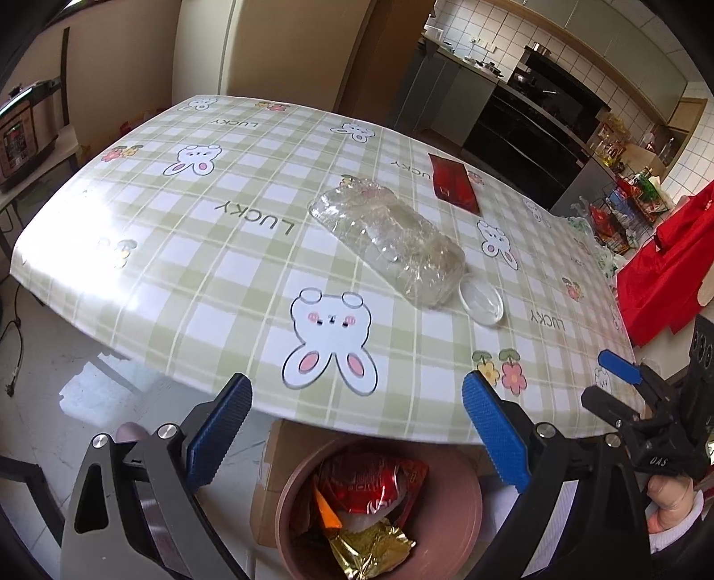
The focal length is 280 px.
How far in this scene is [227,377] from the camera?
0.597 feet

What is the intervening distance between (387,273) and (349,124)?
41.0 centimetres

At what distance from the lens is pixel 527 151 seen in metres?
1.608

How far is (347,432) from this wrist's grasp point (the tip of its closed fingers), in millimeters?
90

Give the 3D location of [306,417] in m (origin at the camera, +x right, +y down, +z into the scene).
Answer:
(-0.035, 0.089, 0.186)

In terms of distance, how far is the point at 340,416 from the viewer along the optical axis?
0.191m

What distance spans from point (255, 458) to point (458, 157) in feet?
7.560

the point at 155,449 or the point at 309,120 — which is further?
the point at 309,120

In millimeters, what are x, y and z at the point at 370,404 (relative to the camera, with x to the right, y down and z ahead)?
(12, 83, 201)

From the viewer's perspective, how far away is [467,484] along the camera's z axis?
28.2 centimetres

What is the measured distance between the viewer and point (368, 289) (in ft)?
0.858

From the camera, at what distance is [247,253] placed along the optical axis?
0.245m

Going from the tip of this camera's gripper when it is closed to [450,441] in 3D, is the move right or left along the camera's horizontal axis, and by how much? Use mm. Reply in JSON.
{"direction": "right", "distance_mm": 83}

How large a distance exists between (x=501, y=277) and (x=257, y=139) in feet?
1.399

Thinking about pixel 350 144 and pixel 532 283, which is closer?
pixel 532 283

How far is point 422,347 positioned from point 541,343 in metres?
0.193

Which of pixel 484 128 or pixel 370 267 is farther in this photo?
pixel 484 128

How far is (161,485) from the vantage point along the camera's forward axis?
4.2 cm

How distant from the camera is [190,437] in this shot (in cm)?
6.3

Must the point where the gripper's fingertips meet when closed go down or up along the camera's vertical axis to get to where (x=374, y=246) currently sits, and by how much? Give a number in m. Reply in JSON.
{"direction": "up", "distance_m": 0.085}

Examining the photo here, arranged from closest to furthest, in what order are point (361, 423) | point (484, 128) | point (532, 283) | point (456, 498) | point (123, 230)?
point (361, 423) → point (123, 230) → point (456, 498) → point (532, 283) → point (484, 128)

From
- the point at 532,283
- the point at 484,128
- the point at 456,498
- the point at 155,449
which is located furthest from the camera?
the point at 484,128

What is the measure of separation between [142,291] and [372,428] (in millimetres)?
228

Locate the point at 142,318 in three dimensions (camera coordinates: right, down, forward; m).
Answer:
(-0.178, 0.018, 0.179)

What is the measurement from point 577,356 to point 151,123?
857 millimetres

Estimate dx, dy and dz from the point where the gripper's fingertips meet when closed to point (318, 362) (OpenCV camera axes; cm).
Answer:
(-2.8, 1.6, 7.7)

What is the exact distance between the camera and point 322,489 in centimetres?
27.6
